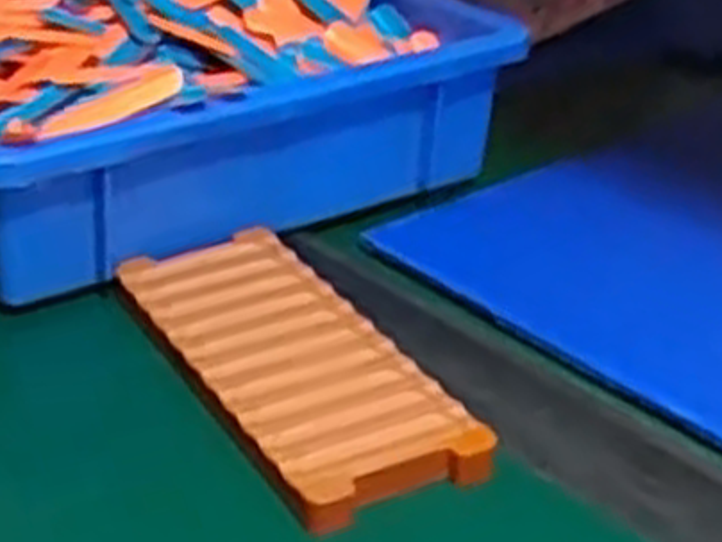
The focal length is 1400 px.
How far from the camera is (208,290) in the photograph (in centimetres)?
57.8

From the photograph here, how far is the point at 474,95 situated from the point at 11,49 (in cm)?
22.5

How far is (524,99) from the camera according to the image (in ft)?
2.684

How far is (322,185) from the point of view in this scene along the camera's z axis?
0.656 meters

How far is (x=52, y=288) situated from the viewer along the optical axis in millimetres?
599

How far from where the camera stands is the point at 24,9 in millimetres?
708

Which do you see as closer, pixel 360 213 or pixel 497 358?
pixel 497 358

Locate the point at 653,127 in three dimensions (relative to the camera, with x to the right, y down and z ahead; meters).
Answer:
(0.157, -0.078, 0.792)

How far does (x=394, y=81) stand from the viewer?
25.21 inches

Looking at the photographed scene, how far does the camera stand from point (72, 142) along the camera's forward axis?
54.9 cm

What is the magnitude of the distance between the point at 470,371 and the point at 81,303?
0.169 meters

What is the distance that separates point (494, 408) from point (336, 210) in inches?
6.77

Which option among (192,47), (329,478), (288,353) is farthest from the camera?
(192,47)

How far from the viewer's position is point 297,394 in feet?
1.702

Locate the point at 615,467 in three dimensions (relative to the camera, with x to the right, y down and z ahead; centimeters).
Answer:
(8.7, 6.8, 50.6)

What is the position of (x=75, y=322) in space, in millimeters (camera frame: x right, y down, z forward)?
(-123, 23, 596)

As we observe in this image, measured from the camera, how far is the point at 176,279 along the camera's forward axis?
0.586 metres

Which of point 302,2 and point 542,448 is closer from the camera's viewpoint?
point 542,448

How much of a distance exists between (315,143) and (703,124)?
272mm

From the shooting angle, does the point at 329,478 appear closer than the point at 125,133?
Yes

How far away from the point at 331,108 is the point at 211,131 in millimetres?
63

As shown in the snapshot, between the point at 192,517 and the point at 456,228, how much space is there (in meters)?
0.225

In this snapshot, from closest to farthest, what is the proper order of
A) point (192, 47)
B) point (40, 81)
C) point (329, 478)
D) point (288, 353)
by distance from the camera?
point (329, 478), point (288, 353), point (40, 81), point (192, 47)
